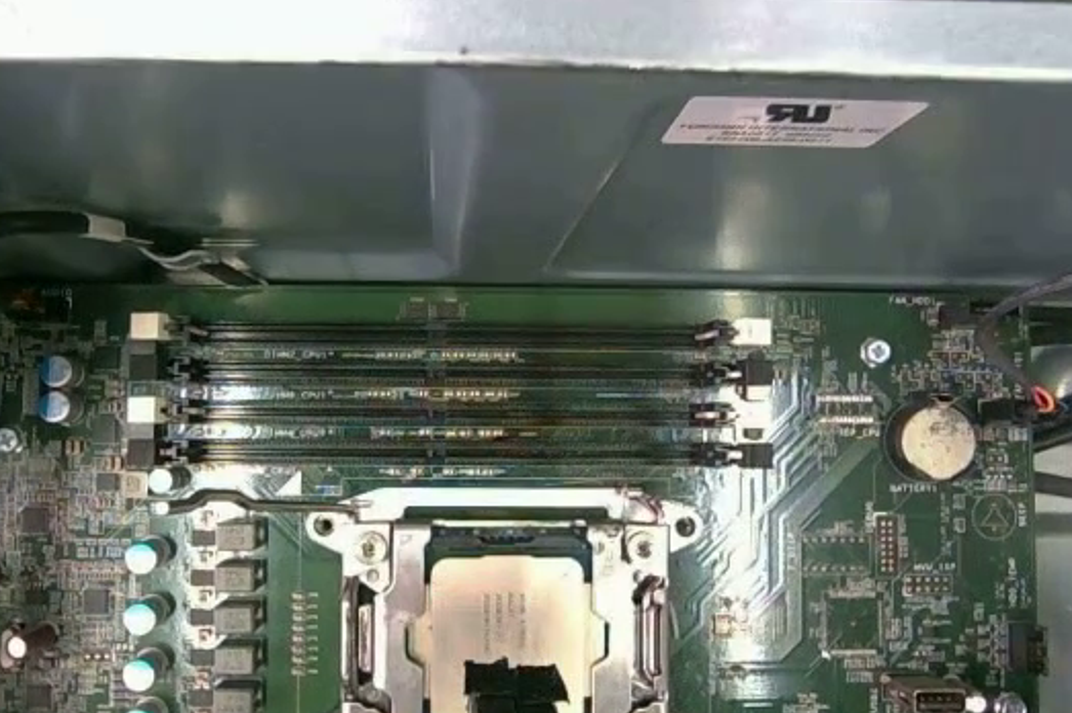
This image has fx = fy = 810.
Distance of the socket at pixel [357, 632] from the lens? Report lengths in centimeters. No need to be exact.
21 centimeters
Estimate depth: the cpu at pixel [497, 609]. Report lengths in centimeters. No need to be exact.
21 centimeters
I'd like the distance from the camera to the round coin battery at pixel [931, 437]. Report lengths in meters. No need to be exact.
0.21 meters
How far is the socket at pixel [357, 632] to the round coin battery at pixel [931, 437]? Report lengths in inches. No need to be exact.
6 inches
